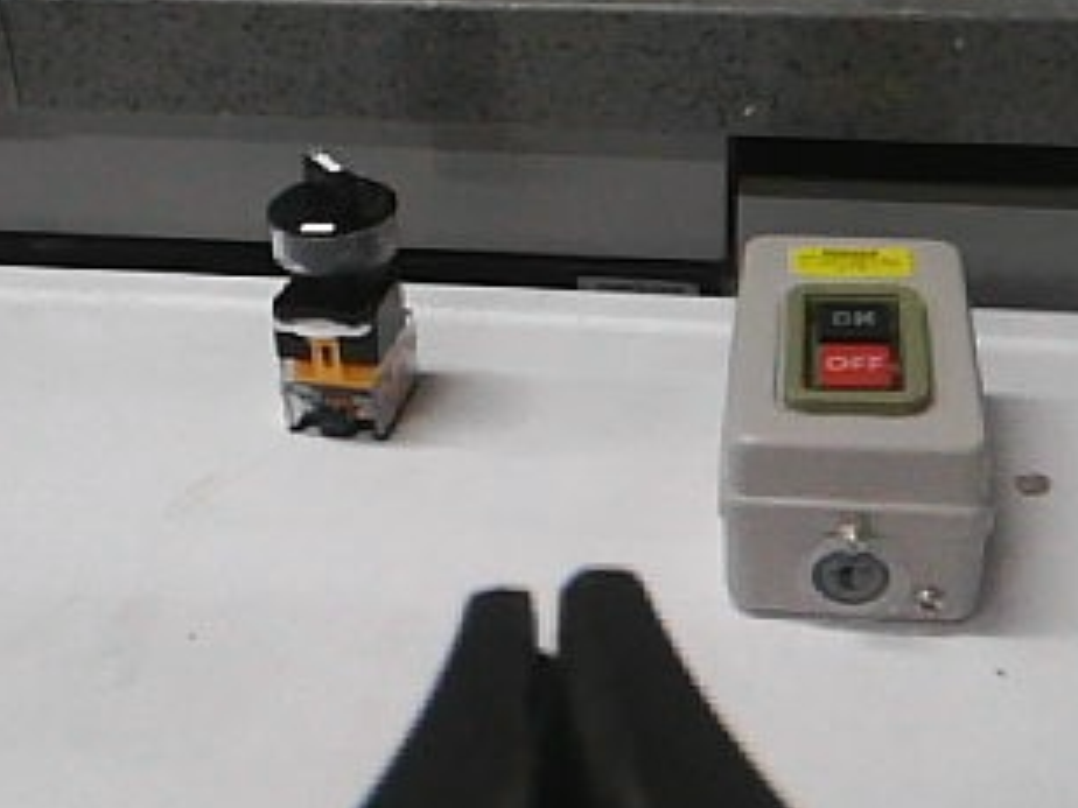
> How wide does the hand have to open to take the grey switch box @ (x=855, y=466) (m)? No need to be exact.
I'd put it at 0.06m.
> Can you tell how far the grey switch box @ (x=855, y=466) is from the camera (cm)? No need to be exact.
Approximately 37cm.
